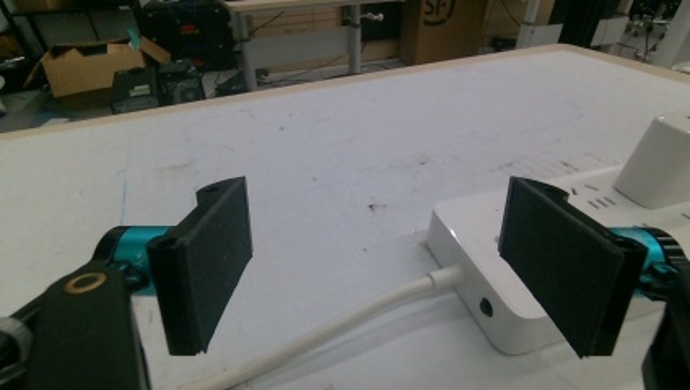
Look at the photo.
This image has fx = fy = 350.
From the look of it, the surface at <349, 17> is 194.1 centimetres from the camera.
Relative to the camera, the surface at <207, 244> sits at a depth of 7.6 centimetres.
Comparing the surface at <433, 156> with the surface at <624, 203>, the nearer to the camera is the surface at <624, 203>.
